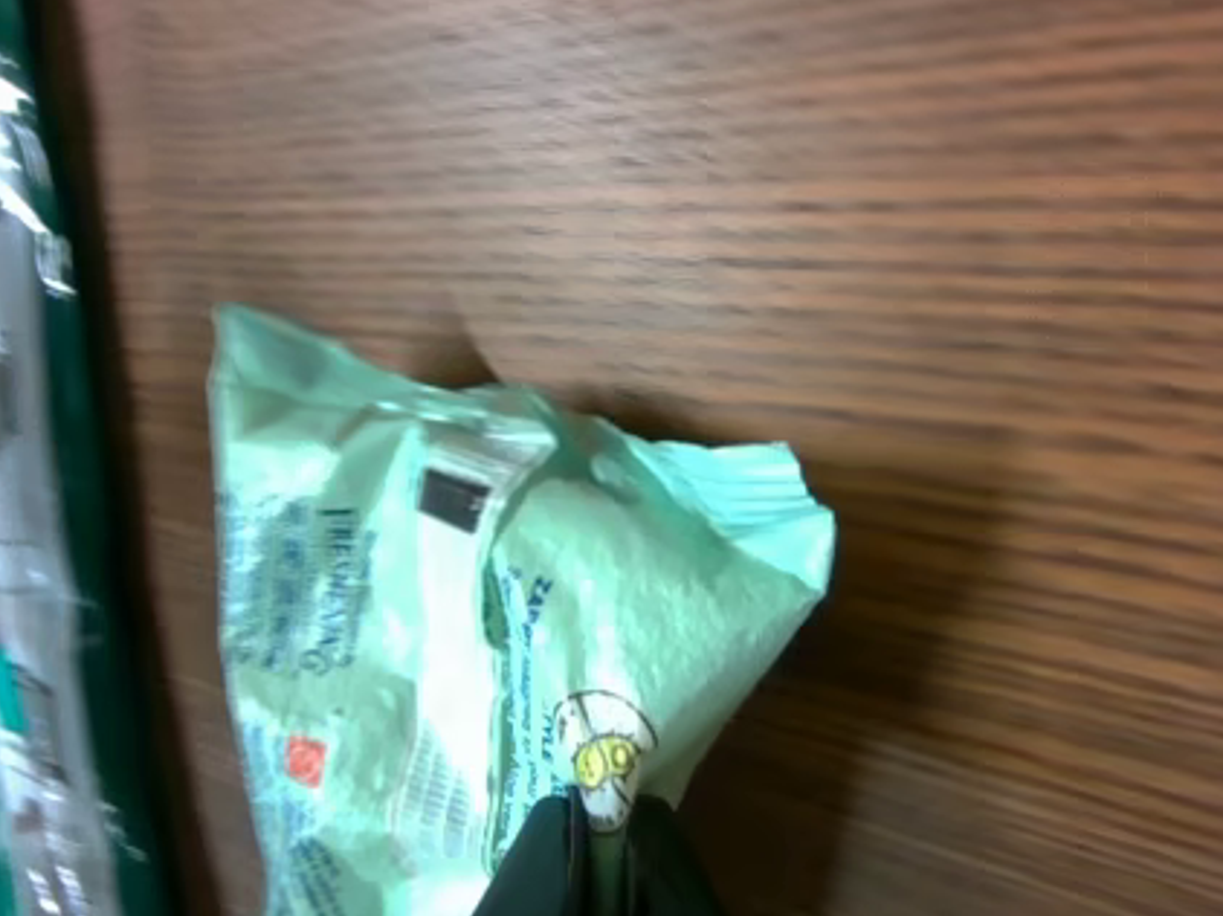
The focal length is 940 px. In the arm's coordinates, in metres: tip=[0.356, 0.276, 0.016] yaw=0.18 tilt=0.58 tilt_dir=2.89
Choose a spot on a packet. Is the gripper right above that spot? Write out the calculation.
Packet: at (528, 584)
Spot straight below the gripper: (717, 739)
Error right in the image ≈ -0.008 m
Error up in the image ≈ 0.026 m
Image right, in the arm's axes = (cos(yaw), sin(yaw)) = (cos(0.18), sin(0.18)) = (0.984, 0.179)
Image up, in the arm's axes = (-sin(yaw), cos(yaw)) = (-0.179, 0.984)
Move = error right · image right + error up · image up = -0.008 · (0.984, 0.179) + 0.026 · (-0.179, 0.984) = (-0.013, 0.024) m
Target = tip + move = (0.356, 0.276) + (-0.013, 0.024) = (0.343, 0.300) m
Distance to move = √((-0.013)² + 0.024²) = 0.027 m
Lined up (within 0.02 m)? 0.027 ≥ 0.02, so no
